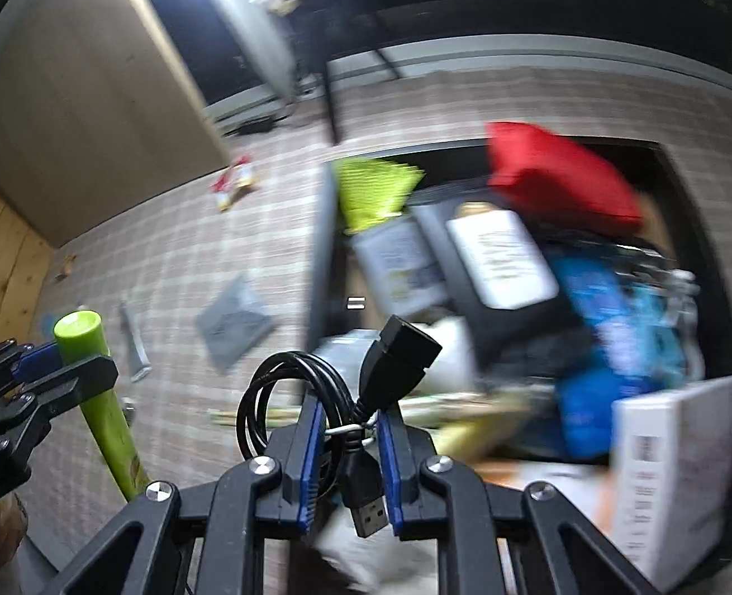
Q1. Could you estimate how far pixel [433, 580] is from the camera? In metres, please.
A1. Around 0.133 m.

Q2. Give the depth of pixel [469, 320] relative to the camera. In metres, please.
A2. Around 0.170 m.

Q3. What is the direct line distance between pixel [433, 580] and pixel [346, 339]? In metres, please.
A3. Around 0.147 m.

Q4. Give me the depth of pixel [191, 161]. In metres, please.
A4. Around 0.363 m.

Q5. Estimate the camera's range to pixel [346, 339]. In metres, please.
A5. Around 0.196 m.

Q6. From this vantage point, how far off is pixel [450, 158]? In metres, please.
A6. Around 0.244 m.

Q7. I need to know which is nearer the camera, pixel [400, 337] or pixel [536, 275].
A7. Pixel [400, 337].

